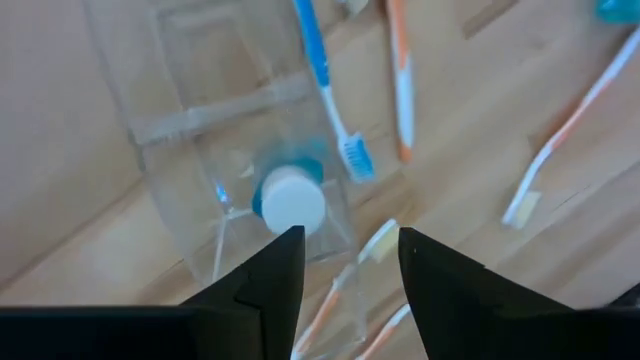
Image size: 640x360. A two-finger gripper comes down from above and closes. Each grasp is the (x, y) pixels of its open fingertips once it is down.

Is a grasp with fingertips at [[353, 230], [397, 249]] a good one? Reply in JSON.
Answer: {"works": true}

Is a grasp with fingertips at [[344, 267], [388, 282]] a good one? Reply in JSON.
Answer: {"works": false, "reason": "misses"}

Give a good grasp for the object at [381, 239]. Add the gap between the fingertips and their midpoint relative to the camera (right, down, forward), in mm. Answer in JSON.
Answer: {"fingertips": [[356, 229], [394, 251]], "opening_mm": 37, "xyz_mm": [39, 42, 236]}

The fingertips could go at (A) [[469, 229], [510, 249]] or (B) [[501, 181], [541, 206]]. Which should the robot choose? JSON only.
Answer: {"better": "B", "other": "misses"}

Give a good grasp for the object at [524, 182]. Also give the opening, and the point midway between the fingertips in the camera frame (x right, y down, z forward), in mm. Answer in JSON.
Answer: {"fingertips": [[505, 185], [535, 206]], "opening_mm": 39, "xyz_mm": [156, 10, 253]}

